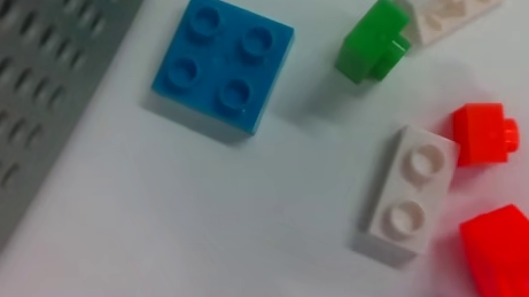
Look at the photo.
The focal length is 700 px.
true width of the blue block at pixel (x=224, y=67): 0.031 metres
the blue block at pixel (x=224, y=67) observed depth: 0.194 metres
spatial distance the green block at pixel (x=375, y=41) to the blue block at pixel (x=224, y=67): 0.044 metres
